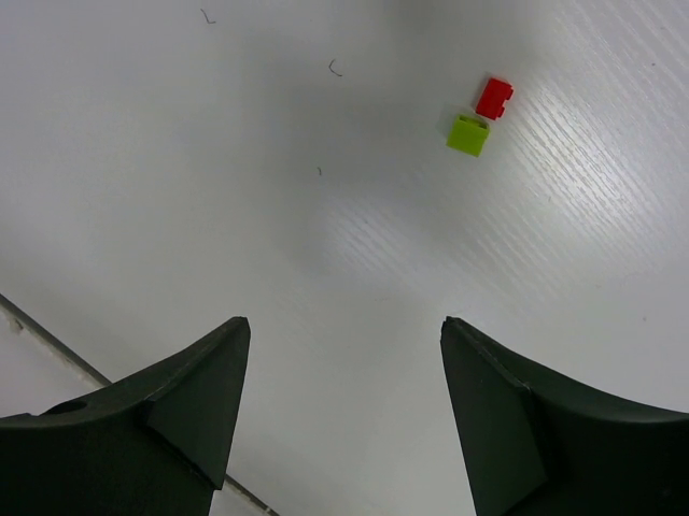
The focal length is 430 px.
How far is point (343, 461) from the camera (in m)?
0.331
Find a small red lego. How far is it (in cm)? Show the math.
Position in the image: (498, 91)
Opposite edges: (486, 117), (503, 82)
Size in pixels = sqrt((503 - 486)^2 + (117 - 82)^2) = 39 px
Real size: about 1.6 cm
Depth = focal length * real size / size in pixels = 430 * 1.6 / 39 = 17.6 cm
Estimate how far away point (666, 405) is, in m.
0.241
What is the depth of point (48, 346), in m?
0.349
